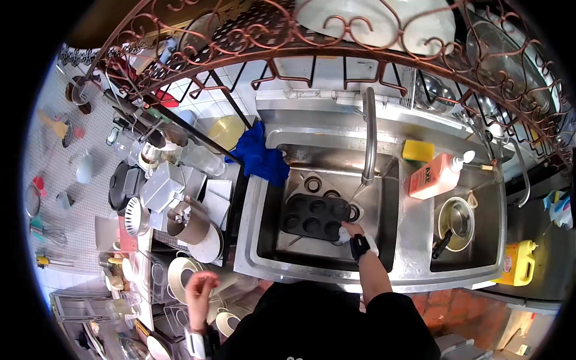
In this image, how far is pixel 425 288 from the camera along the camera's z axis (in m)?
0.447

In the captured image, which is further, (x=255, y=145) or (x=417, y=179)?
(x=255, y=145)

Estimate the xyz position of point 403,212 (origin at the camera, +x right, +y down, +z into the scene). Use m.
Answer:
(0.322, 0.077, 0.540)

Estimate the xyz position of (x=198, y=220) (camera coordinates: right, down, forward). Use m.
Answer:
(-0.311, 0.090, 0.470)

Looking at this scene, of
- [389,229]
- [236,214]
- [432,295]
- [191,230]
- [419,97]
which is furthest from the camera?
[432,295]

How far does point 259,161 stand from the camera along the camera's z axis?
61.2cm

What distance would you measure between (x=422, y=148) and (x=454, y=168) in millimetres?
222

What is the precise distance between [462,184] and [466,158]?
2.331ft

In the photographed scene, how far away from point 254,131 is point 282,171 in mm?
193

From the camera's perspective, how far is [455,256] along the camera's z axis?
0.614 meters

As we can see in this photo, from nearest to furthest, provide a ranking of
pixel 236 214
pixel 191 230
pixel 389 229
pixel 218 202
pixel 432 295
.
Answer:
pixel 191 230 → pixel 218 202 → pixel 236 214 → pixel 389 229 → pixel 432 295

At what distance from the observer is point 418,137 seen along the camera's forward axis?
1.938 feet

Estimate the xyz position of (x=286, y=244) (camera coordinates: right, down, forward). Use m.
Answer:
(-0.077, 0.229, 0.744)

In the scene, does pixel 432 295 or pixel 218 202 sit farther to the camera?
pixel 432 295

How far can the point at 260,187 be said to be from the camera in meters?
0.623

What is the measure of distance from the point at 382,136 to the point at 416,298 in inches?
47.79

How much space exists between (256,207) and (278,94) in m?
0.382

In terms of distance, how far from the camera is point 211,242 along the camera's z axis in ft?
1.727

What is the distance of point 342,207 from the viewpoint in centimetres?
70.3

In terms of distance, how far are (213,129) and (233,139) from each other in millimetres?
101

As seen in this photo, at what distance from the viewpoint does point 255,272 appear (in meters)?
0.535

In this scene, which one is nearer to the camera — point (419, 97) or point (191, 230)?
point (419, 97)

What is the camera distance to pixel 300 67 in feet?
1.481
